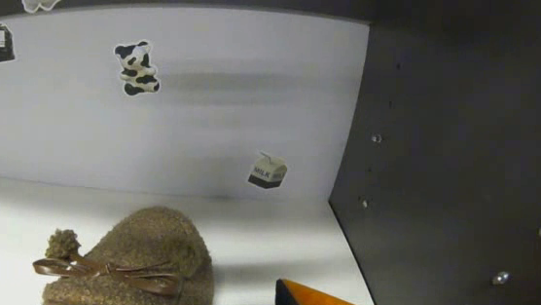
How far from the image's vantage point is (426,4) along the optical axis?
168 millimetres

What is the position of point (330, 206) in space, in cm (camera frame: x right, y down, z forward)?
(6.8, 6.6, 33.6)

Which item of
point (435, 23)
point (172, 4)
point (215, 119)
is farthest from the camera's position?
point (215, 119)

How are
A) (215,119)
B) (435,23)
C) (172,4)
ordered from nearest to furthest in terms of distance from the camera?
(435,23)
(172,4)
(215,119)

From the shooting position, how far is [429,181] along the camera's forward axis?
0.18 m

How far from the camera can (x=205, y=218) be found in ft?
0.95

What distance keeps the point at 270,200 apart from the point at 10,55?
1.037ft

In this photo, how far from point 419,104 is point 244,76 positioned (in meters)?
0.14

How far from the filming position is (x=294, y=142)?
29.9cm

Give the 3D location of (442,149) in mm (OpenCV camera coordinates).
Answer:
(106, -1, 170)

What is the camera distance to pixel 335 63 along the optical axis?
0.26 m

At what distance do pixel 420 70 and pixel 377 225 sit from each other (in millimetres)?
136

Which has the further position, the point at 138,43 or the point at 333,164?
the point at 333,164

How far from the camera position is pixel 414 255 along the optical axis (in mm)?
182

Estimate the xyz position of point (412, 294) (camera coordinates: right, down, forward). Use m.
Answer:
(0.101, 0.105, 0.173)

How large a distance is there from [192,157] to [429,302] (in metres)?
0.24

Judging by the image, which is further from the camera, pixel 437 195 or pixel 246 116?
pixel 246 116

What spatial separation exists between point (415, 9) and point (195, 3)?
169mm

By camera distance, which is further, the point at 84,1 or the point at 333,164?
the point at 333,164

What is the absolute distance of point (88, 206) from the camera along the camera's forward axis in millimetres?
268

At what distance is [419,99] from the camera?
19.3 centimetres

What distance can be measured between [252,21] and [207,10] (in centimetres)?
3.8

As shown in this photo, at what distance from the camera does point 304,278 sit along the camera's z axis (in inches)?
9.34
